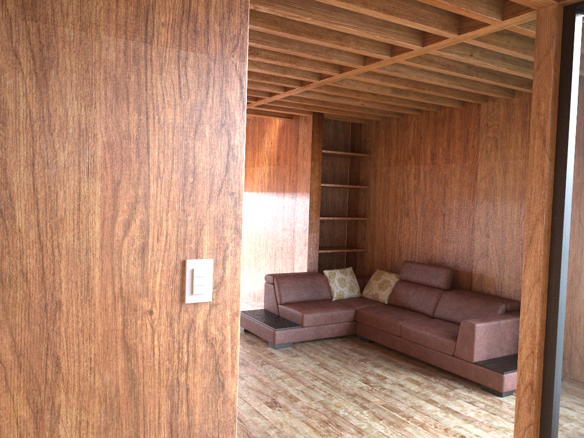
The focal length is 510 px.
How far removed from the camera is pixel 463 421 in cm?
316

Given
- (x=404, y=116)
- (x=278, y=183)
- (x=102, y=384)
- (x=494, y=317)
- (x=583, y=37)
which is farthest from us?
(x=278, y=183)

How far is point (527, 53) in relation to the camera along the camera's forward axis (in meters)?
3.14

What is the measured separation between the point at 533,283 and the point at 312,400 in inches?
67.2

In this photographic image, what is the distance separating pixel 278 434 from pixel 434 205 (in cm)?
305

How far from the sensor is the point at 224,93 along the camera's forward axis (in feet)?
4.85

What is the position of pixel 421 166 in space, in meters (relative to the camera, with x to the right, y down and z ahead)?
(1.28, -0.58, 5.33)

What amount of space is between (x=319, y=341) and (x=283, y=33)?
9.74 feet

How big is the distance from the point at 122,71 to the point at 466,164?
4.06m

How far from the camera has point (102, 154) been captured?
1.31 m

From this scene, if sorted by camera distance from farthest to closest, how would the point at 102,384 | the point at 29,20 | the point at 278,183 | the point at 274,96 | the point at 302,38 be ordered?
the point at 278,183, the point at 274,96, the point at 302,38, the point at 102,384, the point at 29,20

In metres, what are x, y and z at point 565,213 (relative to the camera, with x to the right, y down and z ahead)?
(1.23, -0.04, 2.35)

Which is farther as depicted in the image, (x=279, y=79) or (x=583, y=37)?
(x=279, y=79)

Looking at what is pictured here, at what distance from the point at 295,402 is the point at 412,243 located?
8.53 ft

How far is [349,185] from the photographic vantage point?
19.4 ft

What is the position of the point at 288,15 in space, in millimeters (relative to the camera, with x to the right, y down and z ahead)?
(-62, -1058, 2595)

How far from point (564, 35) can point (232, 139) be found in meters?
1.78

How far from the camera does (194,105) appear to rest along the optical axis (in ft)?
4.69

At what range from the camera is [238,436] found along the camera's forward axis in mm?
2873

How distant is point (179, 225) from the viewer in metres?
1.43

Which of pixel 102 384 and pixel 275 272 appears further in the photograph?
pixel 275 272

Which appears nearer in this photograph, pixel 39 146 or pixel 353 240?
pixel 39 146

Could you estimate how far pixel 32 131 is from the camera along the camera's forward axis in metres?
1.22
